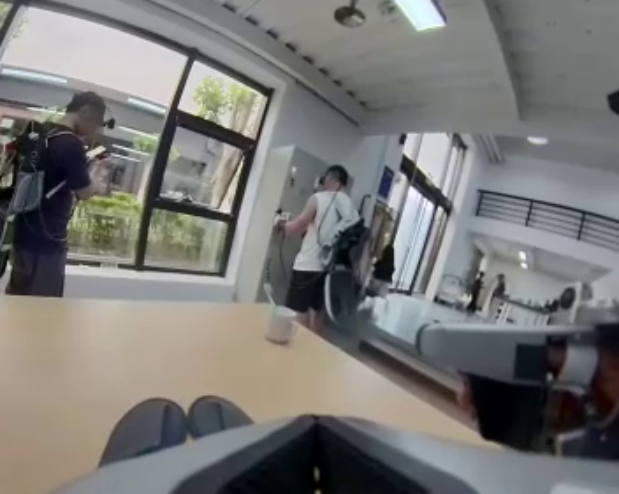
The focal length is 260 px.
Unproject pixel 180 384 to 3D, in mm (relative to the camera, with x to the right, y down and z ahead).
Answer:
(-256, 266, 441)

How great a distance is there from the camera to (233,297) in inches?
106.28

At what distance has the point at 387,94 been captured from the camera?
275.1 centimetres

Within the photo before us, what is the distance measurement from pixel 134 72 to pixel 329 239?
2323 mm

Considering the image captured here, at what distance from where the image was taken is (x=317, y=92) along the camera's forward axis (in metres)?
2.76

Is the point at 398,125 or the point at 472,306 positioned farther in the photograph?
the point at 472,306

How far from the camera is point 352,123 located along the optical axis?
10.794ft

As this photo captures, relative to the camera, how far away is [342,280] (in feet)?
7.50

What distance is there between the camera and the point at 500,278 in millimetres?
6676

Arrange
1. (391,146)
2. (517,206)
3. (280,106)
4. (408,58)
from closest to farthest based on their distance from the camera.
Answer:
1. (408,58)
2. (280,106)
3. (391,146)
4. (517,206)

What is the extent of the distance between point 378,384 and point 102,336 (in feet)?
2.40

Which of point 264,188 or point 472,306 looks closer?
point 264,188

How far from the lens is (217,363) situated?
558mm

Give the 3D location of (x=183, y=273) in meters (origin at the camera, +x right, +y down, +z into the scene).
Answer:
(-1.330, 0.257, 2.610)

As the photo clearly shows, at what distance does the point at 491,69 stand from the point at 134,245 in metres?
3.46

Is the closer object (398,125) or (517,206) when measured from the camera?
(398,125)

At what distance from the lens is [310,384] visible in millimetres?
581

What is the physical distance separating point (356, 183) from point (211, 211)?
1911mm

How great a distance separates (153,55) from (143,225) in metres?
1.61

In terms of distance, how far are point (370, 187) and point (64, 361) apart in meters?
3.81

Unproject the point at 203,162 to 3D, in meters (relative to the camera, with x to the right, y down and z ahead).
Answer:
(-1.067, -0.878, 2.548)

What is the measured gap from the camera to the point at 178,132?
7.550ft

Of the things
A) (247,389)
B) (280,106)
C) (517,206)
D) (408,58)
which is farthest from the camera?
(517,206)
